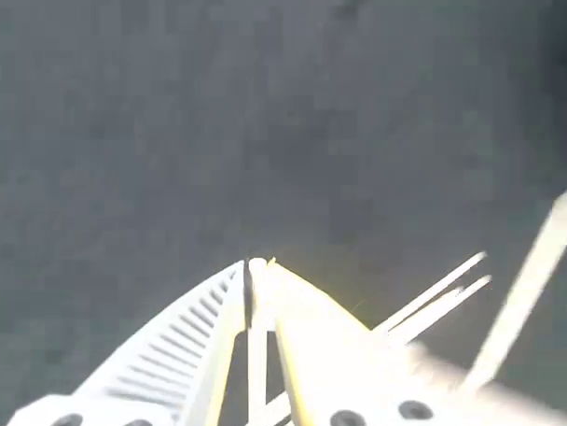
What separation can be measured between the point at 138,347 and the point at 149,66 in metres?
0.218

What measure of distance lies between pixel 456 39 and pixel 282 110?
156 mm

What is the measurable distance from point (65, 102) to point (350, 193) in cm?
19.5

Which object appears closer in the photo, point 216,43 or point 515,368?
point 216,43

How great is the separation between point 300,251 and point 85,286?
5.45 inches

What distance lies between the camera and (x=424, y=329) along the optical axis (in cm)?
32.6

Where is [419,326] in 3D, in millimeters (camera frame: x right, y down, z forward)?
(102, 85, 324)

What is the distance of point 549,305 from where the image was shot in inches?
14.40

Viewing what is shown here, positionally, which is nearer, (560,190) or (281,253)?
(281,253)

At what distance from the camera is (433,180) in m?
0.331

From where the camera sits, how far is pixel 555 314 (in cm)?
36.8

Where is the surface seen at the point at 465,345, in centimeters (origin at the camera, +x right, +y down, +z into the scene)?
(14.3, 10.3, 33.8)

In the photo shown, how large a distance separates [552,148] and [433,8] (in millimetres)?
158

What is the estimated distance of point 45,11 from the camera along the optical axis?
0.247m

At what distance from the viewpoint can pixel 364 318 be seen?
1.015 ft

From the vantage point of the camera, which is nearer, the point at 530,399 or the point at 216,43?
the point at 216,43

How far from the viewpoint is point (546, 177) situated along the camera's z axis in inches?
14.38

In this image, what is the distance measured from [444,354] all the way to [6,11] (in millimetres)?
373

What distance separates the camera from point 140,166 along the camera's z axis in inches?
10.36

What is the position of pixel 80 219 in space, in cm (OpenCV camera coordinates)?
(-12.1, 0.4, 25.2)

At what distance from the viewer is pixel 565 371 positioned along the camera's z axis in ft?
1.215
